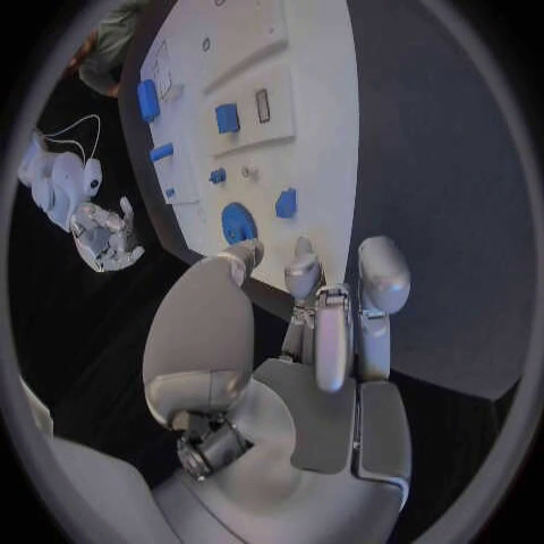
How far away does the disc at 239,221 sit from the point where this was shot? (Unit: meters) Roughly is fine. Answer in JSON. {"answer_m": 0.19}
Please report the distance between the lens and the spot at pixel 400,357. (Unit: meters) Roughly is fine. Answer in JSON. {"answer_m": 0.16}
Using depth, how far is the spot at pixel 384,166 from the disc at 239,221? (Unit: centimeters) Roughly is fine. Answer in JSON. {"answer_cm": 16}
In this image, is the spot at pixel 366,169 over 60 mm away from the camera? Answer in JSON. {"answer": true}
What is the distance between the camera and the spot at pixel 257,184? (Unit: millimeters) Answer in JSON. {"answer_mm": 160}
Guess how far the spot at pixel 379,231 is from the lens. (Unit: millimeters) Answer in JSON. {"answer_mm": 119}
